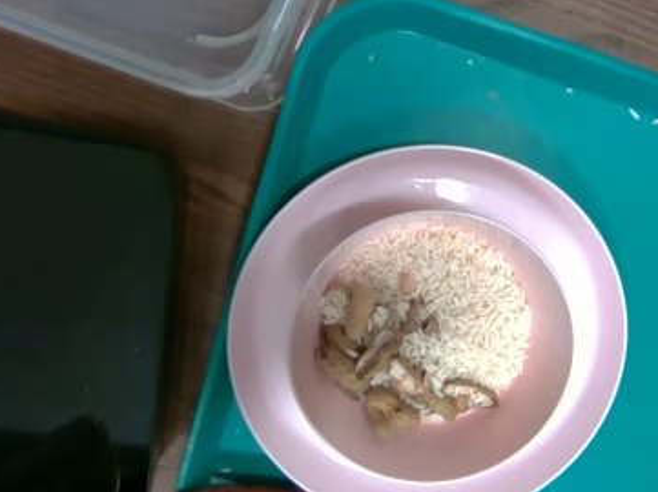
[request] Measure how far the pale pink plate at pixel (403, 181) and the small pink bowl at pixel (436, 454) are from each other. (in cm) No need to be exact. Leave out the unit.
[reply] 13
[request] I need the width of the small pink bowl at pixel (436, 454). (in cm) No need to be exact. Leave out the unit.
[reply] 13
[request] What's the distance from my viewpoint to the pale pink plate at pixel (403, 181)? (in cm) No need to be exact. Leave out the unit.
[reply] 27
